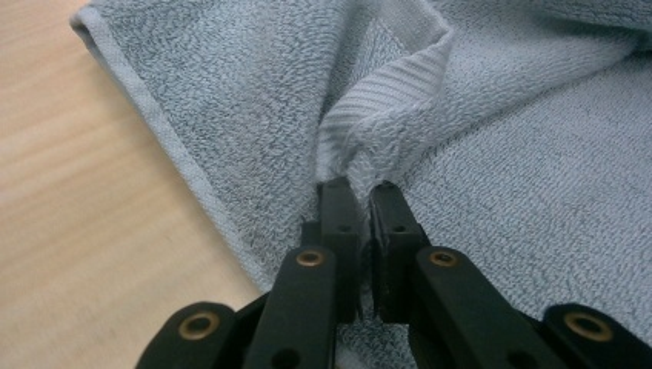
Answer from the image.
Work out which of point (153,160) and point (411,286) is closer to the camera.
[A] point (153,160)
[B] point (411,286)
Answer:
[B]
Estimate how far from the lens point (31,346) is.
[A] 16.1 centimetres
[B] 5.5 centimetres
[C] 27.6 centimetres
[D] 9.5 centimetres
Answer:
[D]
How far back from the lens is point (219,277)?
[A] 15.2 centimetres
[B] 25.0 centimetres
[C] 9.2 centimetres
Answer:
[C]
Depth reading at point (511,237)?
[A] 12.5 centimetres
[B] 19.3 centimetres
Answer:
[A]
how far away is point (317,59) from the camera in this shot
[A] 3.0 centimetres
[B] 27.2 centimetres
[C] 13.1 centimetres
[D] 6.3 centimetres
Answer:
[C]
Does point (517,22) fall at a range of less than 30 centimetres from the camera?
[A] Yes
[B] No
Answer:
[A]
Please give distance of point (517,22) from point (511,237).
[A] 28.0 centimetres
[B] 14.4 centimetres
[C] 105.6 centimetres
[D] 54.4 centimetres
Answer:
[B]
